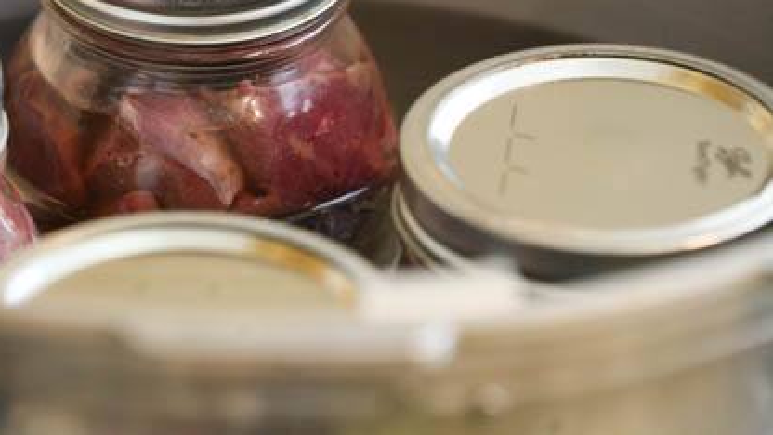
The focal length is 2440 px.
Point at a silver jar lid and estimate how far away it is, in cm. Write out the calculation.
Pixel: (186, 268)
Edges: (4, 268), (372, 268)
Size in the image = 372 − 4 = 368 px
True size ≈ 7.0 cm
Distance = focal length × true size ÷ size in the image = 2440 × 7.0 ÷ 368 = 46.4 cm
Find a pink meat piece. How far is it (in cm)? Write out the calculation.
Pixel: (311, 134)
Edges: (244, 168), (385, 99)
Size in the image = √((385 − 244)² + (168 − 99)²) = 157 px
True size ≈ 3.5 cm
Distance = focal length × true size ÷ size in the image = 2440 × 3.5 ÷ 157 = 54.4 cm
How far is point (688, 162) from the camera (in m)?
0.505
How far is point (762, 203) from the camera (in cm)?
48.5
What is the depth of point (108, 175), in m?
0.542
